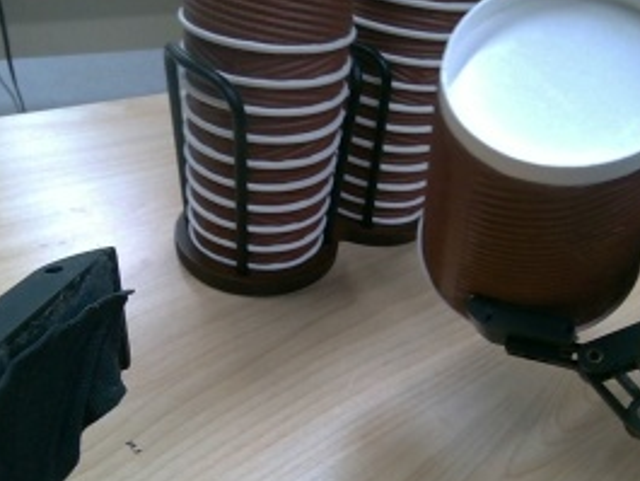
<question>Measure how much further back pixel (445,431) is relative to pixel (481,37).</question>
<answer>About 4 inches</answer>
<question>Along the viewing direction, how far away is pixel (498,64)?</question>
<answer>About 6 inches</answer>
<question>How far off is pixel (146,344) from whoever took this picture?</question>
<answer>About 11 inches</answer>
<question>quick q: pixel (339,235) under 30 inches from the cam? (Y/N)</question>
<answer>Y</answer>
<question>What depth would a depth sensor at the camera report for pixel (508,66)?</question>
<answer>About 6 inches</answer>
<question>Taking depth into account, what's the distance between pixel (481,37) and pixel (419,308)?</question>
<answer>About 8 inches</answer>
